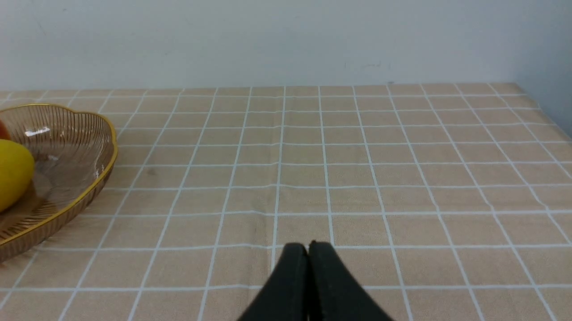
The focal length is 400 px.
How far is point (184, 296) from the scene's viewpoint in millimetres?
288

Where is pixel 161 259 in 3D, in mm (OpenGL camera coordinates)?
(-104, -71, -316)

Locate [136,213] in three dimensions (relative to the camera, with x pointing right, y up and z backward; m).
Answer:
(-0.141, -0.041, -0.361)

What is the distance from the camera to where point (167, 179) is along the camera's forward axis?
40.1 cm

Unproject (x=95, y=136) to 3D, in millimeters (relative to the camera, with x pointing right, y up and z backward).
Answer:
(-206, 32, -422)

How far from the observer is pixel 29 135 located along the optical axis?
0.43 meters

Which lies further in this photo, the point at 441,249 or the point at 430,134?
the point at 430,134

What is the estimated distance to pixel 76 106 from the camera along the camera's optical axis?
1.742 feet

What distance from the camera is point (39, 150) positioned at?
0.43m

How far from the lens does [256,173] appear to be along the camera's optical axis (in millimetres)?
407

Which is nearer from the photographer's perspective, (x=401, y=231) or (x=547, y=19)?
(x=401, y=231)

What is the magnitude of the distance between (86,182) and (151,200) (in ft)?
0.23

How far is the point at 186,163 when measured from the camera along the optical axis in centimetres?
42.4

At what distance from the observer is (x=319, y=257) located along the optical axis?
10.3cm

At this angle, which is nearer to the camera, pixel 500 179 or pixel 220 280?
pixel 220 280

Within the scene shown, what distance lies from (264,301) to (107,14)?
533mm

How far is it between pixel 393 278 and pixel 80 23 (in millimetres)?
487

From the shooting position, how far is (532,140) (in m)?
0.45

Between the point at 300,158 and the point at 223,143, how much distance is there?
91mm

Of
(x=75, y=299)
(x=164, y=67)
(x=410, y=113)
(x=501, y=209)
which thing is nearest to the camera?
(x=75, y=299)

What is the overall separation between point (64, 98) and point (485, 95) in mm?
566

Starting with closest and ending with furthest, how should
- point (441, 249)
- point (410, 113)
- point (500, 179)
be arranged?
point (441, 249) < point (500, 179) < point (410, 113)

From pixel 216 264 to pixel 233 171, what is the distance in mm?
121
